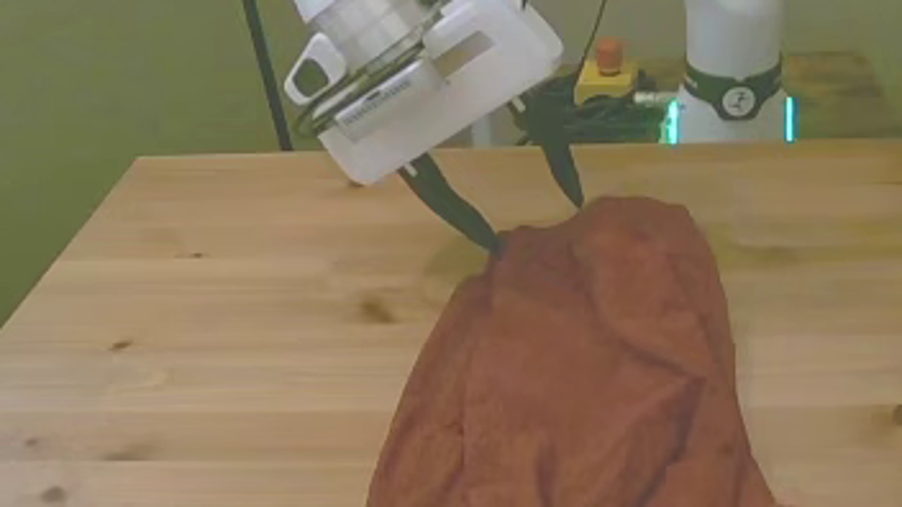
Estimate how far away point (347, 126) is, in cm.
76.4
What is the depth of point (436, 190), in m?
0.78
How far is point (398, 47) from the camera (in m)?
0.71
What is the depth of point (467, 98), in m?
0.73
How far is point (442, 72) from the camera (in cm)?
72.3
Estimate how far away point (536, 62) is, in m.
0.70
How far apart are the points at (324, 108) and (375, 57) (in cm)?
7.6
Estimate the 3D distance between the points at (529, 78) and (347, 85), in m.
0.14
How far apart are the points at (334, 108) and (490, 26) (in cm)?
14.3
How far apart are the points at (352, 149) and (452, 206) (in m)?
0.09
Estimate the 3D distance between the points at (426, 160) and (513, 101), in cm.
9.6
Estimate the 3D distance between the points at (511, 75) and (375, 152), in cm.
13.2
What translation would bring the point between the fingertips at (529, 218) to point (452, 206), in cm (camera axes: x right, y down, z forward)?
-6.0, -1.0, -0.3
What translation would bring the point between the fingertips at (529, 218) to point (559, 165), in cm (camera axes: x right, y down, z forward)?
2.5, -4.0, -3.9
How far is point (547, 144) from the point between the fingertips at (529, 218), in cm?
7.6
